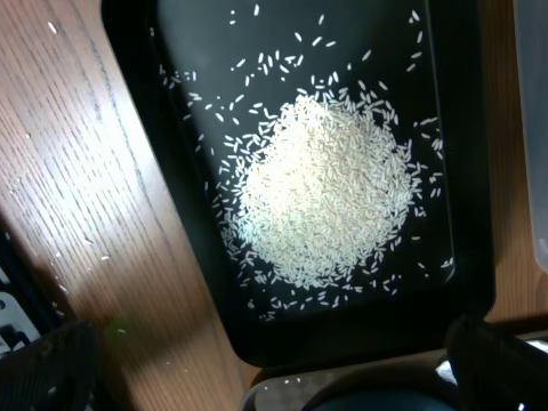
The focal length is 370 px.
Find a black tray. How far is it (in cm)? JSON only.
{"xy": [169, 34], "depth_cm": 22.6}
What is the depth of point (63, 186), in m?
0.270
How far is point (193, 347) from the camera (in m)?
0.328
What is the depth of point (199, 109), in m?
0.243
